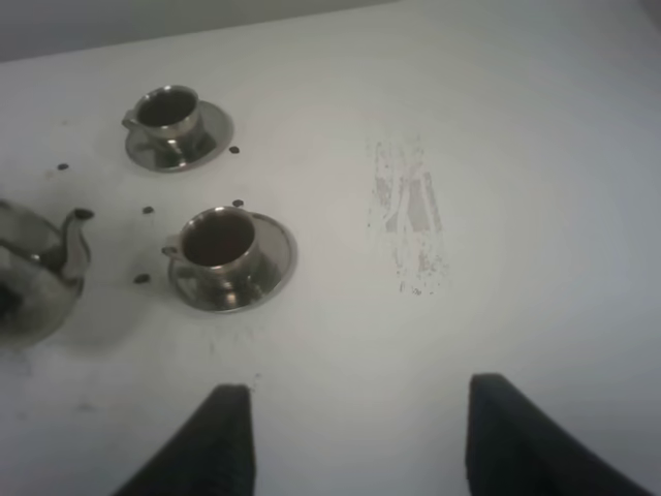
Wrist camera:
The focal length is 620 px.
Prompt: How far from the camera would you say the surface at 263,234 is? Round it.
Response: 19 inches.

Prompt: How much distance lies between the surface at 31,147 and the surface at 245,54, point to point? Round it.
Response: 9 inches.

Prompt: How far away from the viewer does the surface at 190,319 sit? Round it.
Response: 18 inches.

